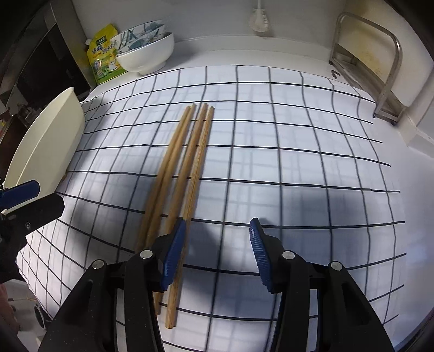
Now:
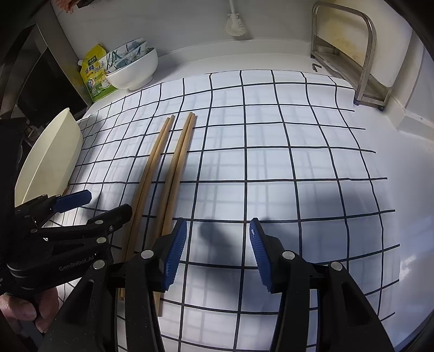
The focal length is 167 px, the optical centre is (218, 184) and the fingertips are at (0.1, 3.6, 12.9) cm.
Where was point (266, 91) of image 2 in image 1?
[294, 92]
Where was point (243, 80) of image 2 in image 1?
[271, 77]
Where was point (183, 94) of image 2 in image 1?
[205, 83]
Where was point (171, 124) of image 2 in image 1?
[192, 113]
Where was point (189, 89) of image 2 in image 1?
[212, 78]
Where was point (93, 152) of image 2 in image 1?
[97, 137]
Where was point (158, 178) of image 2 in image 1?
[179, 172]
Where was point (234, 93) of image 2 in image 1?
[261, 89]
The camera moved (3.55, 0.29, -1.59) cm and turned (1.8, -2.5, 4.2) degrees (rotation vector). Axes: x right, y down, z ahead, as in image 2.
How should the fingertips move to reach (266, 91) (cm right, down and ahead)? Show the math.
In image 1: (294, 92)
Lens distortion: too large to triangulate
Depth ~ 20.5 cm
Right of the camera ~ 6.9 cm
Down from the camera ~ -13.4 cm
Offset = (right, down, depth) - fingertips = (6.9, -13.4, 20.5) - (0.1, 3.6, 12.9) = (6.8, -17.0, 7.6) cm
Is that point where the fingertips would close? no
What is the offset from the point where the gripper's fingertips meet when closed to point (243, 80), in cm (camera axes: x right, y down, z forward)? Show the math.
In image 1: (271, 77)
Lens distortion: too large to triangulate
Depth ~ 20.9 cm
Right of the camera ~ 3.7 cm
Down from the camera ~ -15.4 cm
Offset = (right, down, depth) - fingertips = (3.7, -15.4, 20.9) - (0.1, 3.6, 12.9) = (3.6, -19.0, 8.0) cm
Is that point where the fingertips would close? no
